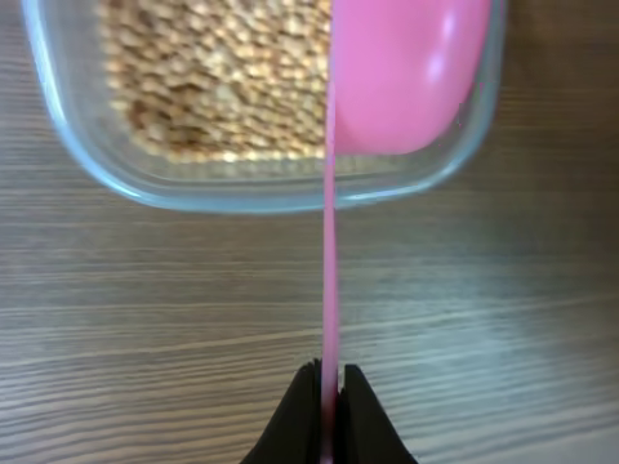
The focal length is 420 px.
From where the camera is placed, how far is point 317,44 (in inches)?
7.19

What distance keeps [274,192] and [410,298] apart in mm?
150

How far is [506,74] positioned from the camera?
0.236 meters

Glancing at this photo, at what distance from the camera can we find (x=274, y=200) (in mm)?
163

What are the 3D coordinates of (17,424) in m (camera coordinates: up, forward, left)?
(-0.112, 0.250, 0.170)

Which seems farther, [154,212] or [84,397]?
[84,397]

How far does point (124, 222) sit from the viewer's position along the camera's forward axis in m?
0.225

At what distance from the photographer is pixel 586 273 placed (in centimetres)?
29.5

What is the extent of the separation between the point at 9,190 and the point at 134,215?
2.27 inches

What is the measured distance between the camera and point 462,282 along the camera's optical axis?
0.909 ft

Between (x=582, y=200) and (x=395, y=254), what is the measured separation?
0.451 ft

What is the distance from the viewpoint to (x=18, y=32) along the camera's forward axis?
0.623ft

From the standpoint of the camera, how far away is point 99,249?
0.227 meters

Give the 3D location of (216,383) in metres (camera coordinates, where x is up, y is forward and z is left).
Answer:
(-0.095, 0.266, 0.058)

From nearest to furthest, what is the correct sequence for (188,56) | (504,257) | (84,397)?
1. (188,56)
2. (84,397)
3. (504,257)

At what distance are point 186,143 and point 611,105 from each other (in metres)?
0.259

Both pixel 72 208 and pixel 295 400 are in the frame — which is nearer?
pixel 295 400
